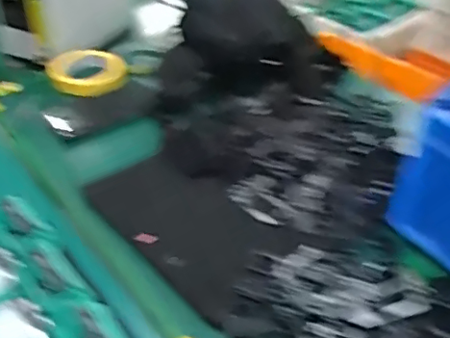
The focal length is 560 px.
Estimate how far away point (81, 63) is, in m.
0.844
